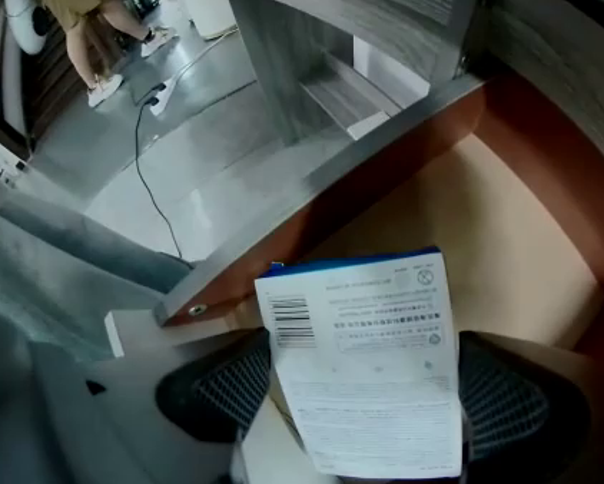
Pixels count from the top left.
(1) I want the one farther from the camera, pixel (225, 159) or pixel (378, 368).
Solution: pixel (225, 159)
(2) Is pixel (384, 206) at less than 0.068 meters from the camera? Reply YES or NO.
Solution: NO
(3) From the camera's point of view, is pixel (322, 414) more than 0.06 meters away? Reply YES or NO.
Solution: YES
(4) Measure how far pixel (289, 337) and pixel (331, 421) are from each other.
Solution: 0.048 meters
